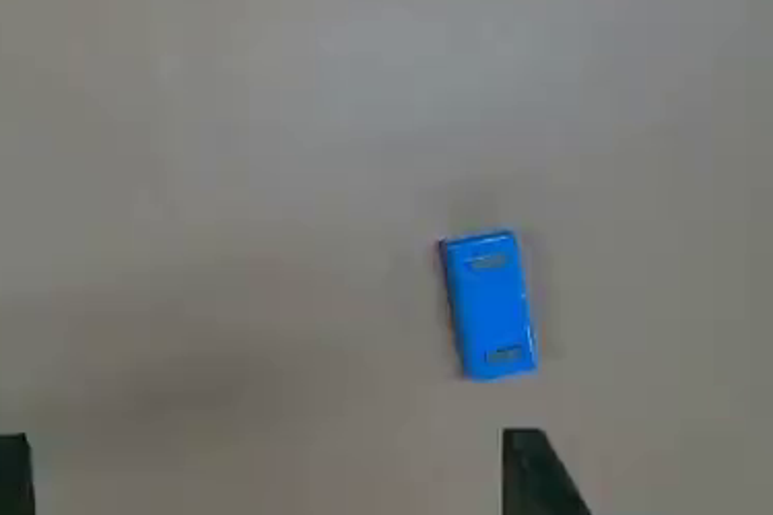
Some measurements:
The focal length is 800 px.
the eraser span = 112 mm
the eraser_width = 60 mm
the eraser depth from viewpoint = 602 mm
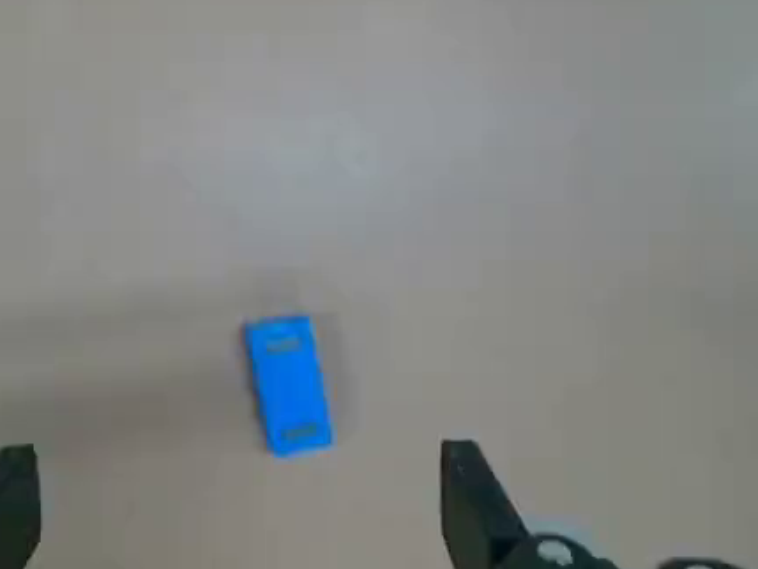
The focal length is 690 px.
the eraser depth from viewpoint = 556 mm
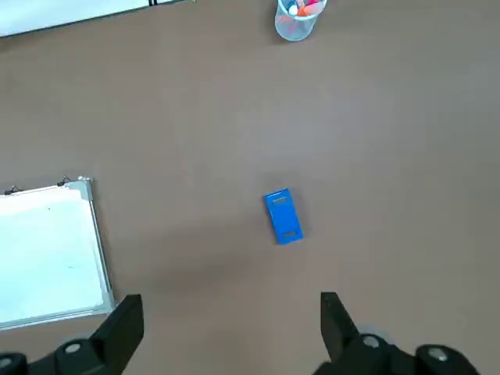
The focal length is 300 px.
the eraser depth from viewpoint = 622 mm
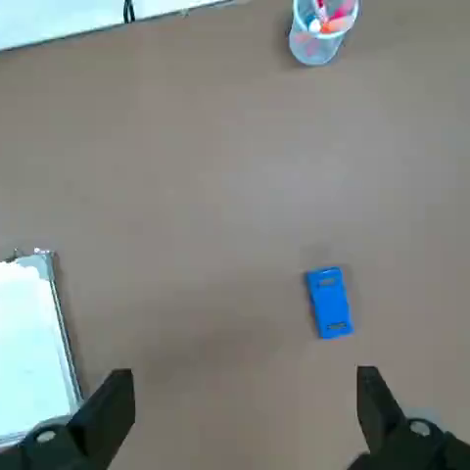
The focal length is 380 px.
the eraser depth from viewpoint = 595 mm
